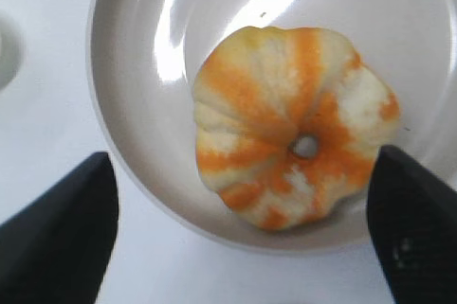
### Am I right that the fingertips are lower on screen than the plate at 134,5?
Yes.

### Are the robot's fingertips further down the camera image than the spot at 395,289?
No.

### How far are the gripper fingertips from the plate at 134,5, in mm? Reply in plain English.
Distance from the fingertips to the plate at 134,5: 190 millimeters.

